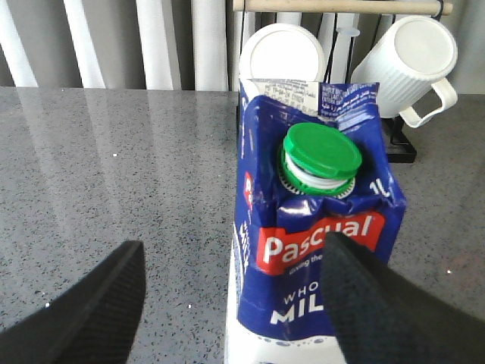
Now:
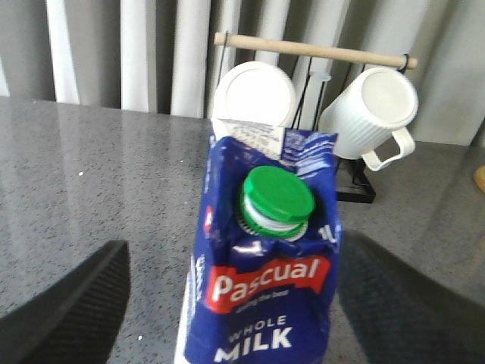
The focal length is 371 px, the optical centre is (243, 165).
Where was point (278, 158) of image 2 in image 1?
[316, 114]
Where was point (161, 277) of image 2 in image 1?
[204, 248]
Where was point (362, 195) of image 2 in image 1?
[402, 154]
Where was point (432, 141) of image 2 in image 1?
[473, 93]
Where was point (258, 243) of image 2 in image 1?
[305, 202]
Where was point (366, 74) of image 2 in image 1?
[398, 24]
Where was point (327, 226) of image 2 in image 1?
[378, 180]
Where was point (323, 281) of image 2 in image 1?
[377, 238]
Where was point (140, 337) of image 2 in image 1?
[189, 306]
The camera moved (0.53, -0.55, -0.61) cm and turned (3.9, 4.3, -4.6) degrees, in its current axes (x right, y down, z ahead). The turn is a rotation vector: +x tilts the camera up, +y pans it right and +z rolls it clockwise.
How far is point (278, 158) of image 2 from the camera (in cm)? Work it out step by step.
Same point in image 1: (316, 114)
Lens distortion: small
With the camera's turn undone = (316, 114) rotated by (-3.9, -4.3, 4.6) degrees = (290, 145)
Parallax in y = 145 - 158 = -13 px
Pixels from centre = 145 - 165 = -20 px
Depth = (focal length · move down - pixels from centre · move ahead) / parallax = (371 · (-0.55) - (-20) · (-0.61)) / (-13) = (-204.05 - 12.2) / (-13) = -216.25 / (-13) = 16.6 cm
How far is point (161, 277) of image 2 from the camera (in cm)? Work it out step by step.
Same point in image 1: (204, 248)
Lens distortion: small
With the camera's turn undone = (204, 248) rotated by (-3.9, -4.3, 4.6) degrees = (167, 271)
Parallax in x = 167 - 161 = 6 px, too small to triangulate
Depth by eye ≈ 34.8 cm
